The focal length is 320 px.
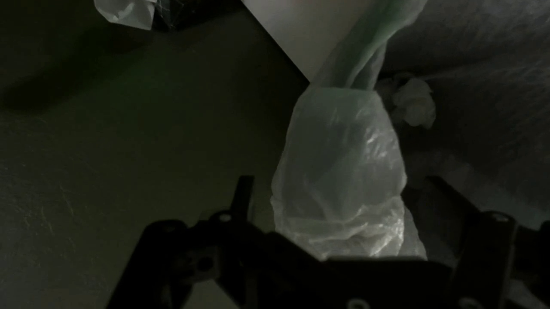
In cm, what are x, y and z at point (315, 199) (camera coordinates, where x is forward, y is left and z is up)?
(14.7, -1.8, -2.0)

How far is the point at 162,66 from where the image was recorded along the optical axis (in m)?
0.501

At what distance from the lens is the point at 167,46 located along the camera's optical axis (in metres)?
0.507

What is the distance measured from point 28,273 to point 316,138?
478mm

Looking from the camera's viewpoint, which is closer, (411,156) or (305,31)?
(411,156)

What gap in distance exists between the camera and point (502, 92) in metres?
0.320

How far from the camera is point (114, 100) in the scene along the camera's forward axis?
0.474m

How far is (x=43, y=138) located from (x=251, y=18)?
376 mm

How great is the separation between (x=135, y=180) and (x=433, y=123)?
16.74 inches

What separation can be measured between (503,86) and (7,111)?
0.606 m

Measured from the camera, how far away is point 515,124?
324mm

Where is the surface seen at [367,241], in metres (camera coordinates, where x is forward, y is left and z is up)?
(0.150, -0.043, -0.041)

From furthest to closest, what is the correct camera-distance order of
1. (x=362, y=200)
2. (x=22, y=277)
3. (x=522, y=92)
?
(x=22, y=277), (x=522, y=92), (x=362, y=200)

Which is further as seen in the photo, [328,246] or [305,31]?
[305,31]

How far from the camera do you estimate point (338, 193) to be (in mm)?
141

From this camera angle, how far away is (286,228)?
0.525 ft

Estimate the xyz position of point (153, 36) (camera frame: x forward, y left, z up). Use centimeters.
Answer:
(50.1, 19.6, 18.9)

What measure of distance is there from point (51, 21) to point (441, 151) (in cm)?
57.1

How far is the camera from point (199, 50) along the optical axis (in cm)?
52.3

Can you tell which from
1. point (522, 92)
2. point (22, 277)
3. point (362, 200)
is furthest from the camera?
point (22, 277)

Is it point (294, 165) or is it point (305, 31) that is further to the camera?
point (305, 31)

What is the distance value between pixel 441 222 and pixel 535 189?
0.246 meters

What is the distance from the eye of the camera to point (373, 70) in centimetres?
15.1
